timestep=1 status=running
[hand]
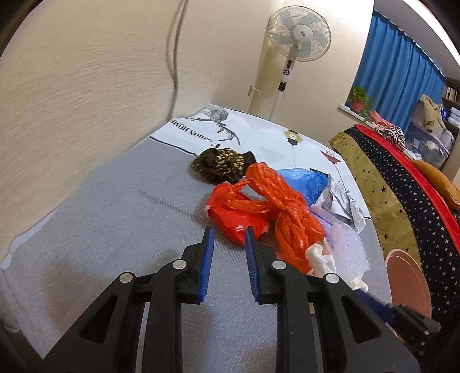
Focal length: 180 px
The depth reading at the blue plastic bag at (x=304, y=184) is 26.1 cm.
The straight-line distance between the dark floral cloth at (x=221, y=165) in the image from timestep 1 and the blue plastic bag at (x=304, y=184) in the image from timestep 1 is 13.2 cm.
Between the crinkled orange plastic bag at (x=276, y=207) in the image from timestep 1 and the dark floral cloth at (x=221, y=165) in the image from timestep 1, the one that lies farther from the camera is the dark floral cloth.
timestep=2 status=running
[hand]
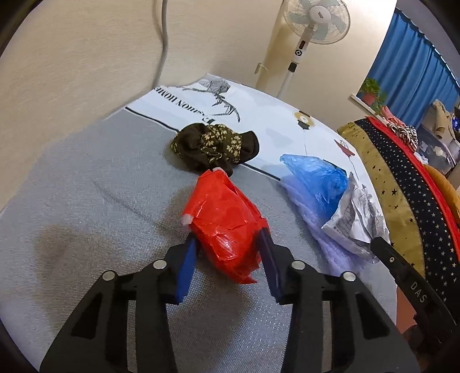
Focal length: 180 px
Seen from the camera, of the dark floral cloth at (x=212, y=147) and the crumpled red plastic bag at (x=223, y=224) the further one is the dark floral cloth.
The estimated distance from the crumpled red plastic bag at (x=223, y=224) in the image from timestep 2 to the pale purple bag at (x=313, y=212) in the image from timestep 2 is 11.3 cm.
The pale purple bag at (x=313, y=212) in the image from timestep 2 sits 17.4 cm from the camera.
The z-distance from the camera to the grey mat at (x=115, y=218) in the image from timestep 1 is 16.6 cm.
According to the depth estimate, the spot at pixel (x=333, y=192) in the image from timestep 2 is 18.0 cm from the camera.
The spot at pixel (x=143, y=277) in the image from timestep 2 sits 6.5 cm from the camera.
